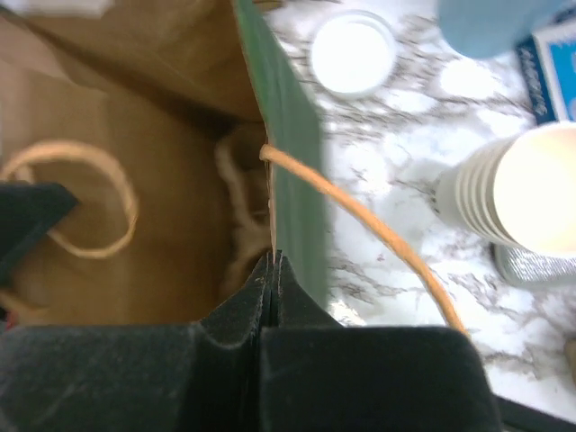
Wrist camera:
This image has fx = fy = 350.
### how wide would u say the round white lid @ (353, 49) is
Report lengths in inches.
About 4.0 in.

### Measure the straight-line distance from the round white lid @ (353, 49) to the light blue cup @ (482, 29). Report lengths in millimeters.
About 130 mm.

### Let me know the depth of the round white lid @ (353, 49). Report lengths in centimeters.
About 39.4 cm.

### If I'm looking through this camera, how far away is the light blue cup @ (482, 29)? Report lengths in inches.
About 13.8 in.

